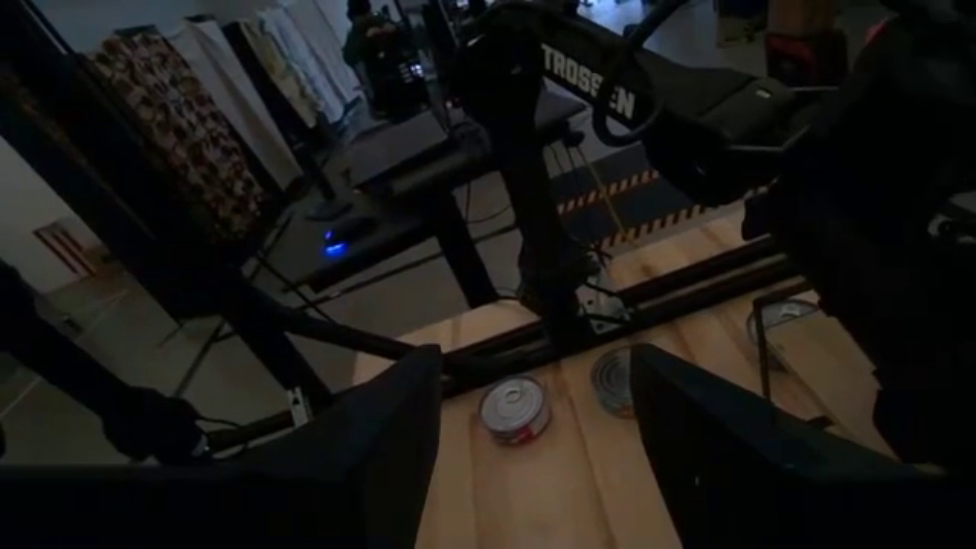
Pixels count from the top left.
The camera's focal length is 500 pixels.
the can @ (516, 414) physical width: 8 centimetres
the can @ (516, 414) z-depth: 59 centimetres
